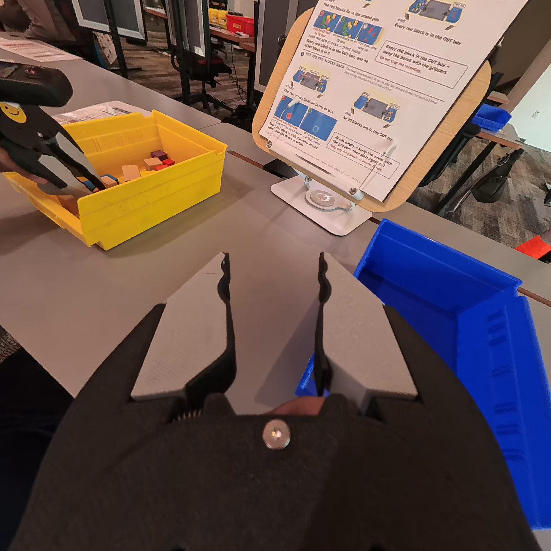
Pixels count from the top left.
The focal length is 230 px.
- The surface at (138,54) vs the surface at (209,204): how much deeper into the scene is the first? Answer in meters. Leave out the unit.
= 3.68
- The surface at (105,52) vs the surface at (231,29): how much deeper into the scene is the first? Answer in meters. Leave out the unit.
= 0.76
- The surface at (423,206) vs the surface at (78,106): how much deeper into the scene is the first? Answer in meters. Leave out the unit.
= 1.62
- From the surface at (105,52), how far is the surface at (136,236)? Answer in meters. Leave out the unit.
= 4.43
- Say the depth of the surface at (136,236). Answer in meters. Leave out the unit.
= 0.40
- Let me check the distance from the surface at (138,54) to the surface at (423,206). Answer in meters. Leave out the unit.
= 5.47
